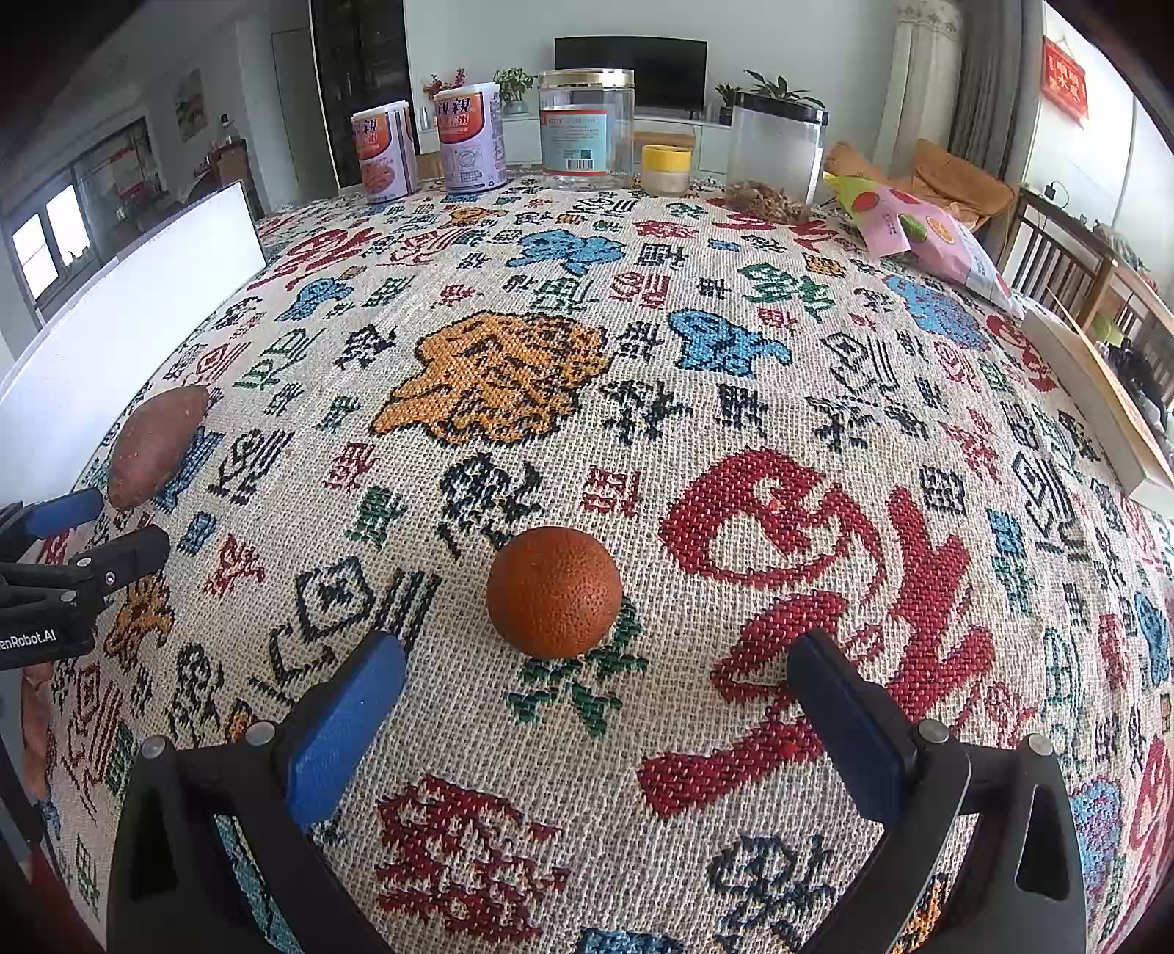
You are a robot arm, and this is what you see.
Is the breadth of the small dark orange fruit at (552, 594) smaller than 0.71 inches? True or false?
False
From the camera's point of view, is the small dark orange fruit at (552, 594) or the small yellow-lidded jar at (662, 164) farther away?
small yellow-lidded jar
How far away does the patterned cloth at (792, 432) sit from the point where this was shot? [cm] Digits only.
15.1
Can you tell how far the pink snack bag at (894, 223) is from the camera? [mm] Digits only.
245
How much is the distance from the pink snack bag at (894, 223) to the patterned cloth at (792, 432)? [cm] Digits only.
27.2
